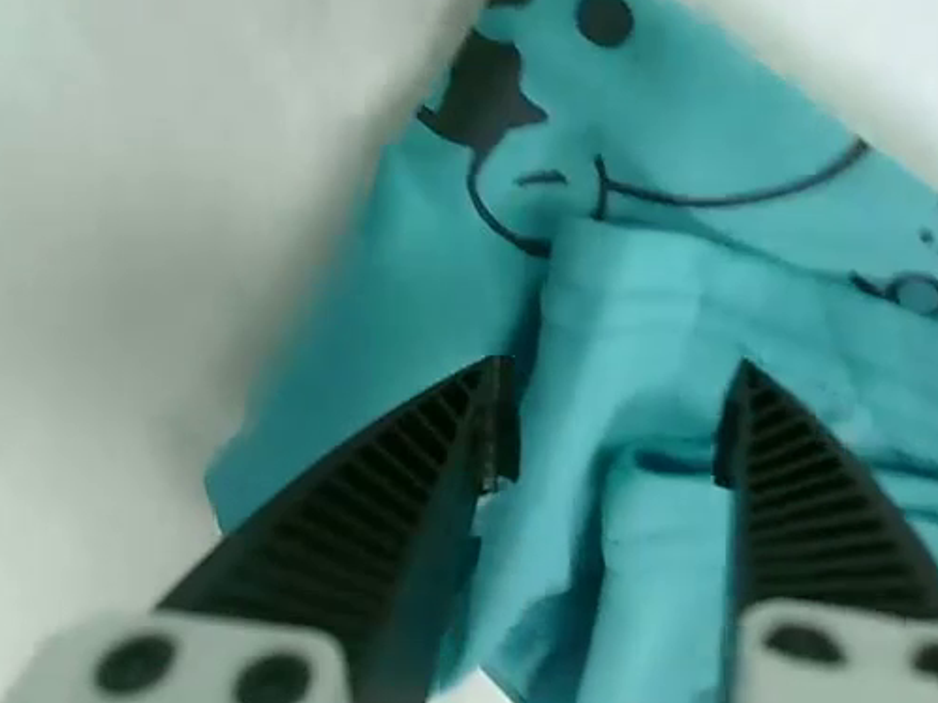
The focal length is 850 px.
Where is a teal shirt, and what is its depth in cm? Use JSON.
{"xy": [696, 228], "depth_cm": 17.1}
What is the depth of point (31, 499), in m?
0.199
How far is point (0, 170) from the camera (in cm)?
18.0
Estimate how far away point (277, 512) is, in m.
0.094
